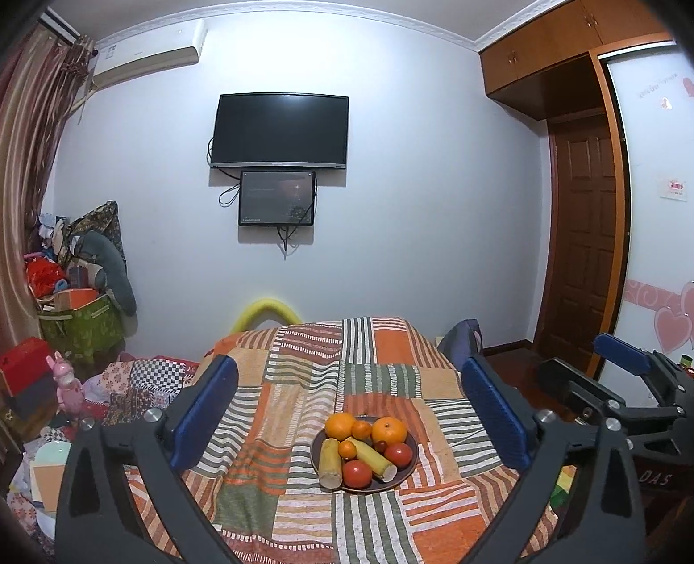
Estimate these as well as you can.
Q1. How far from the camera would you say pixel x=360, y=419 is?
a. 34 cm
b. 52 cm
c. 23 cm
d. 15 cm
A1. b

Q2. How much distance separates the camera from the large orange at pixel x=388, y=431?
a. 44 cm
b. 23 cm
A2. a

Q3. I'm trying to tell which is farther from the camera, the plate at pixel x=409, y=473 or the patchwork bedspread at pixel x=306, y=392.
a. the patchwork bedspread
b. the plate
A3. a

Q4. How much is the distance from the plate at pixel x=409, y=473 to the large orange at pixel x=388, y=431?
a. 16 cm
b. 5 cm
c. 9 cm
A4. c

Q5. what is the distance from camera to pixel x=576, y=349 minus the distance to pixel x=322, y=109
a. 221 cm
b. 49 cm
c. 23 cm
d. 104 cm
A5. c

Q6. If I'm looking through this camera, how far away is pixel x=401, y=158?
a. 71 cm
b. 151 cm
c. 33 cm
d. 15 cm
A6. b

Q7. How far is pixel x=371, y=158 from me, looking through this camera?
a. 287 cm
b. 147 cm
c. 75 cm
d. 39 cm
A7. b

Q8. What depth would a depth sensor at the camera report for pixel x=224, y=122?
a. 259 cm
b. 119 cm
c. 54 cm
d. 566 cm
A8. b

